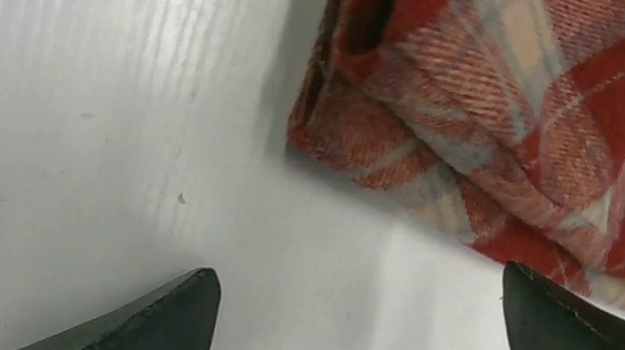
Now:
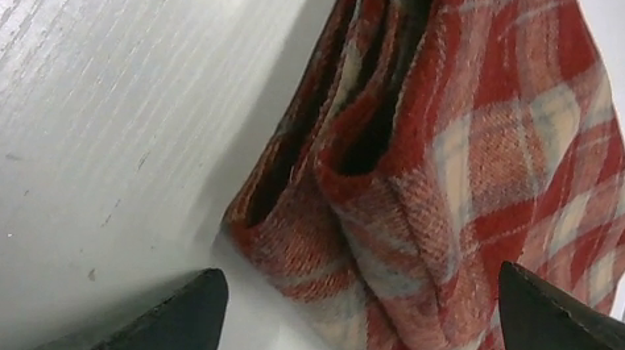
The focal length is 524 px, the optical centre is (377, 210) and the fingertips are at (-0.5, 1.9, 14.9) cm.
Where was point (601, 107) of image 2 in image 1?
out of view
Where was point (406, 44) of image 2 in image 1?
out of view
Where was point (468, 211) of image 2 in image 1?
[559, 60]
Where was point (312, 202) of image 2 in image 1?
[353, 91]
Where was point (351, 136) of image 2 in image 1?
[364, 13]
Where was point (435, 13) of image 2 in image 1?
out of view
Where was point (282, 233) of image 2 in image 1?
[331, 128]
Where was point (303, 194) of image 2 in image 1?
[340, 85]
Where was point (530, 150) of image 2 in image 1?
out of view
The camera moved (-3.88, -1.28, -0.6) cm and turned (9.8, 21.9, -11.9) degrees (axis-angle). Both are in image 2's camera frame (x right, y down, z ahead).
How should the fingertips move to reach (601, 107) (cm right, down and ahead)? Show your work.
Same point in image 1: out of view, so can't triangulate
Estimated depth ≈ 31.2 cm
Right of the camera ≈ 13.5 cm
Down from the camera ≈ -6.2 cm
From the fingertips = (right, down, depth) - fingertips = (13.5, -6.2, 31.2) - (-0.5, 1.9, 14.9) = (14.0, -8.1, 16.3) cm
Is that point where the fingertips would close? no
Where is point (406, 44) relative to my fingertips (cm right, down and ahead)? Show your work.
Same point in image 1: out of view, so can't triangulate
Estimated depth ≈ 15.1 cm
Right of the camera = (x - centre x) * depth / focal length = (406 - 377) * 15.1 / 524 = 0.8 cm
Down from the camera = (y - centre y) * depth / focal length = (44 - 210) * 15.1 / 524 = -4.8 cm
From the fingertips = (right, down, depth) - fingertips = (0.8, -4.8, 15.1) - (-0.5, 1.9, 14.9) = (1.3, -6.7, 0.2) cm
Is that point where the fingertips would close? no
